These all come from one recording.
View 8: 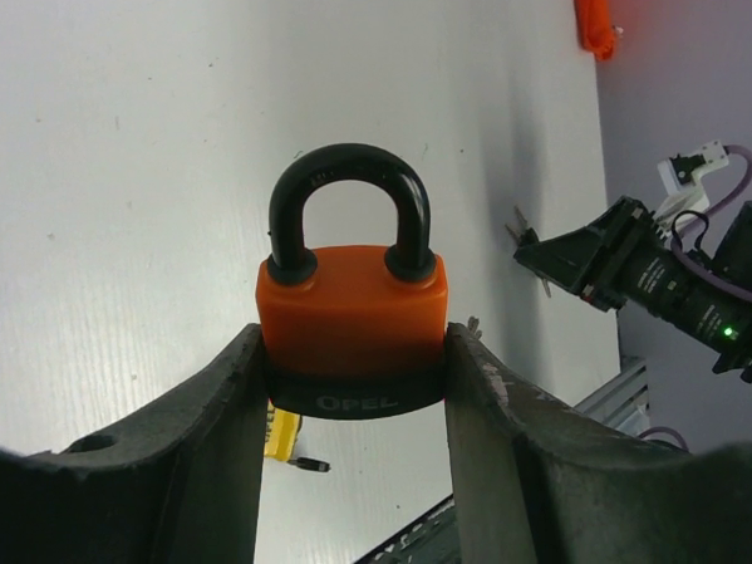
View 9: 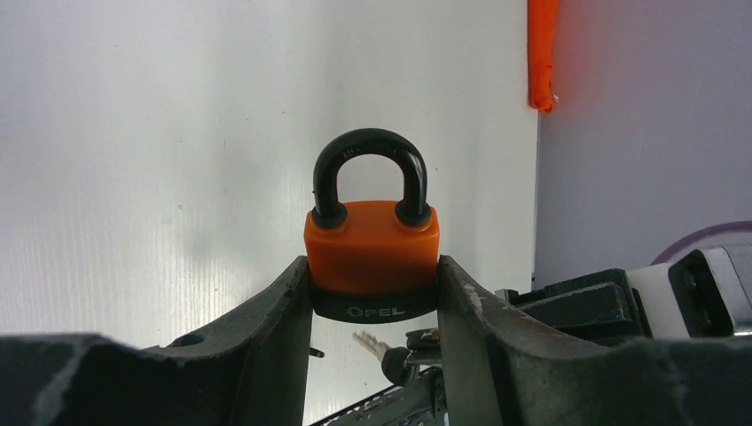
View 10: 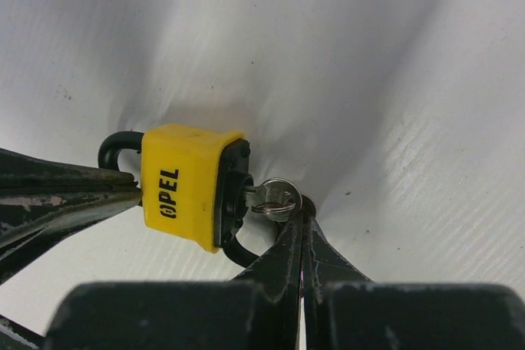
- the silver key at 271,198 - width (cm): 2.4
